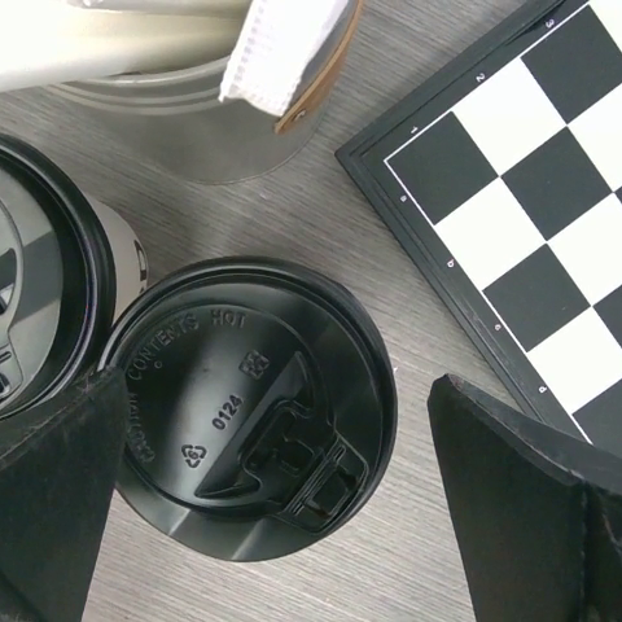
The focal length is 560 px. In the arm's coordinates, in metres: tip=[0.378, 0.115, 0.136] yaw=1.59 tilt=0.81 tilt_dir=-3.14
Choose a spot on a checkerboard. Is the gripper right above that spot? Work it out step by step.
Checkerboard: pixel (599, 178)
Where the gripper would land: (277, 381)
Error right in the image ≈ 0.142 m
Error up in the image ≈ 0.072 m
Image right, in the arm's axes = (cos(yaw), sin(yaw)) = (cos(1.59), sin(1.59)) = (-0.019, 1.000)
Image up, in the arm's axes = (-sin(yaw), cos(yaw)) = (-1.000, -0.019)
Move = error right * image right + error up * image up = 0.142 * (-0.019, 1.000) + 0.072 * (-1.000, -0.019) = (-0.075, 0.141) m
New position = tip + move = (0.378, 0.115) + (-0.075, 0.141) = (0.303, 0.256) m
Distance to move = sqrt((-0.075)^2 + 0.141^2) = 0.160 m
Lined up (within 0.02 m)? 0.160 >= 0.02, so no
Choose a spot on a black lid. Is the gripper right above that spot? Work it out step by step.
Black lid: pixel (248, 349)
Where the gripper would land: (277, 381)
Error right in the image ≈ -0.008 m
Error up in the image ≈ 0.009 m
Image right, in the arm's axes = (cos(yaw), sin(yaw)) = (cos(1.59), sin(1.59)) = (-0.019, 1.000)
Image up, in the arm's axes = (-sin(yaw), cos(yaw)) = (-1.000, -0.019)
Move = error right * image right + error up * image up = -0.008 * (-0.019, 1.000) + 0.009 * (-1.000, -0.019) = (-0.009, -0.008) m
New position = tip + move = (0.378, 0.115) + (-0.009, -0.008) = (0.369, 0.107) m
Distance to move = sqrt((-0.009)^2 + (-0.008)^2) = 0.012 m
Lined up (within 0.02 m)? 0.012 < 0.02, so yes
